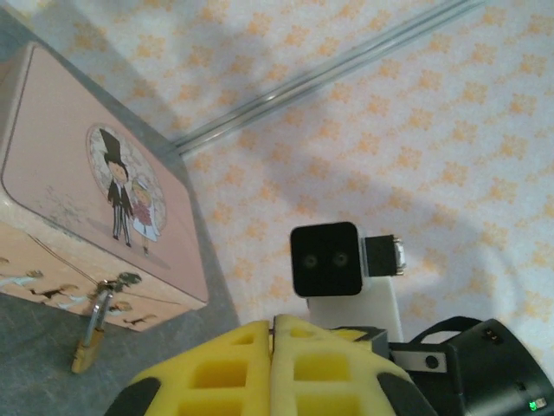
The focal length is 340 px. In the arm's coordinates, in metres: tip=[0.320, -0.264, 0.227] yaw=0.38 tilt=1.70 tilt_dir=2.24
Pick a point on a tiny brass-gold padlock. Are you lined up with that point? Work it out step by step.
Tiny brass-gold padlock: pixel (85, 354)
Where the gripper would land if it went straight down: below the picture
Error right in the picture ~ 0.027 m
Error up in the picture ~ 0.162 m
Picture right, in the arm's axes = (cos(yaw), sin(yaw)) = (cos(0.38), sin(0.38)) = (0.929, 0.371)
Picture up, in the arm's axes = (-sin(yaw), cos(yaw)) = (-0.371, 0.929)
Move = error right * picture right + error up * picture up = 0.027 * (0.929, 0.371) + 0.162 * (-0.371, 0.929) = (-0.035, 0.161) m
Goal = tip + move = (0.320, -0.264) + (-0.035, 0.161) = (0.285, -0.103) m
Length of the move = sqrt((-0.035)**2 + 0.161**2) = 0.165 m
Lined up (within 0.02 m)? 0.165 >= 0.02, so no
